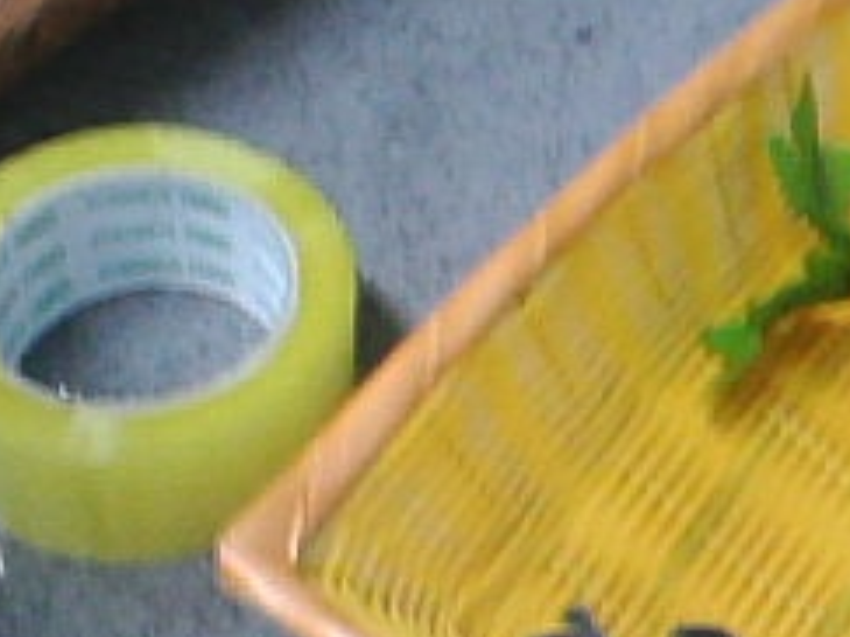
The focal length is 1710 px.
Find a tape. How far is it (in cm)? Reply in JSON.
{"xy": [92, 218], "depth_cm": 46.9}
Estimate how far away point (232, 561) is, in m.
0.37
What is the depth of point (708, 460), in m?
0.47
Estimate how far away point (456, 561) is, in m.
0.42
